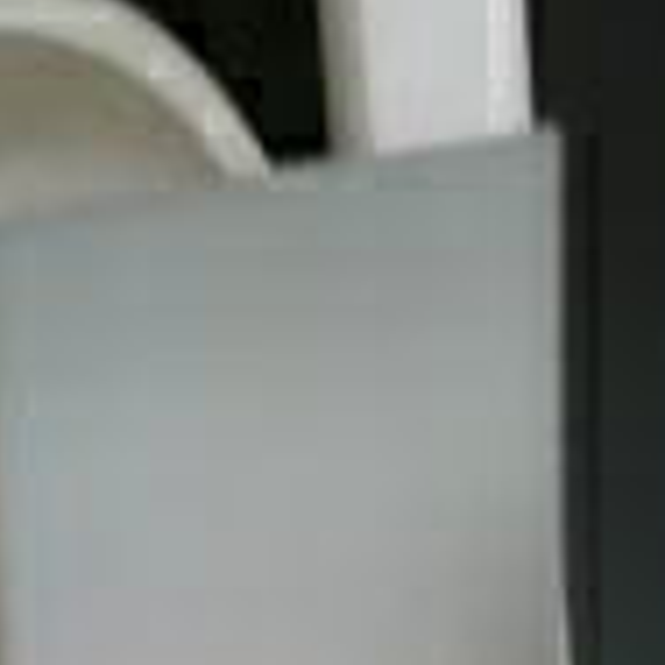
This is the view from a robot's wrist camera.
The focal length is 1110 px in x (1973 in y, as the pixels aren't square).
<question>dist point <661, 293> to point <258, 456> (cm)?</question>
<answer>12.3 cm</answer>
<question>Distance between point <74, 123> and point <378, 626> please
[cm]</question>
<answer>8.6 cm</answer>
<question>So how far away from us is point <640, 88> in this picture (cm)?</question>
<answer>18.3 cm</answer>
<question>Estimate depth: point <258, 456>. [cm]</question>
<answer>8.0 cm</answer>
<question>What is the depth value of point <378, 626> (cm)?</question>
<answer>8.2 cm</answer>
<question>From where the camera is, is point <74, 123> the more distant one compared to point <307, 350>? Return a boolean.</question>
<answer>True</answer>
<question>camera to point <661, 293> distance pls
[cm]</question>
<answer>18.8 cm</answer>
